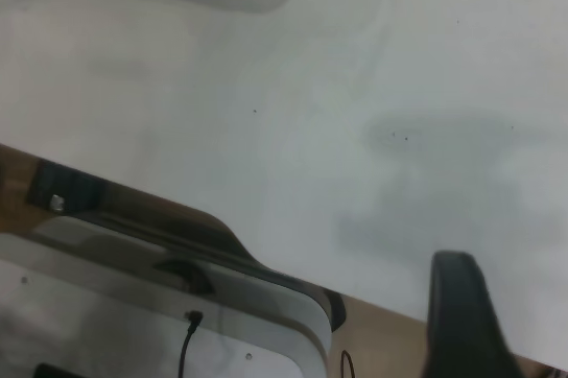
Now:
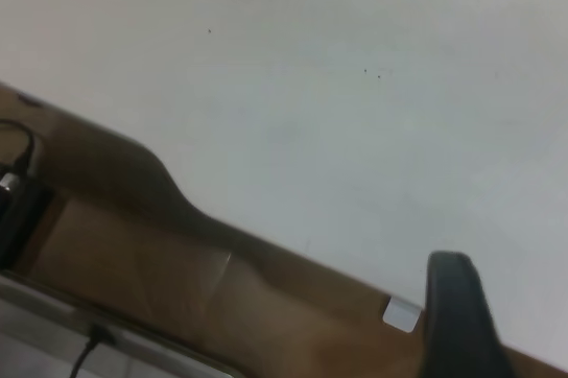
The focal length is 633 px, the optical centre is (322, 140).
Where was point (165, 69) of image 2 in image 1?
[223, 150]
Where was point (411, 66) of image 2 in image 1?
[436, 128]
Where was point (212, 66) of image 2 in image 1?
[262, 144]
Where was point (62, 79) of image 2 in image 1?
[140, 167]
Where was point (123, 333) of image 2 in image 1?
[211, 266]
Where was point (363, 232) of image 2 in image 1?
[401, 278]
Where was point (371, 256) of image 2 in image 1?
[409, 297]
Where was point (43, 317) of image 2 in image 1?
[146, 279]
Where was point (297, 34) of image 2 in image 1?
[332, 108]
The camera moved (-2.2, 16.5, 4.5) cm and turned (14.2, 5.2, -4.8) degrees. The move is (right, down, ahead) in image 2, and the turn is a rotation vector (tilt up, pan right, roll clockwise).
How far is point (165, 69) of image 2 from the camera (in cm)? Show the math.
Match in image 1: (223, 150)
Lens distortion: small
Corrected for the turn = (223, 150) rotated by (-14.2, -5.2, 4.8) degrees = (151, 301)
Parallax in y = 301 - 69 = 232 px
Pixels from centre = 301 - 140 = 161 px
Depth = (focal length * move down - pixels from centre * move ahead) / parallax = (633 * 16.5 - 161 * 4.5) / 232 = (10444.5 - 724.5) / 232 = 9720 / 232 = 41.9 cm
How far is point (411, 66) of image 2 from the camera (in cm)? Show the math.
Match in image 1: (436, 128)
Lens distortion: small
Corrected for the turn = (436, 128) rotated by (-14.2, -5.2, 4.8) degrees = (374, 294)
Parallax in y = 294 - 66 = 228 px
Pixels from centre = 294 - 140 = 154 px
Depth = (focal length * move down - pixels from centre * move ahead) / parallax = (633 * 16.5 - 154 * 4.5) / 228 = (10444.5 - 693) / 228 = 9751.5 / 228 = 42.8 cm
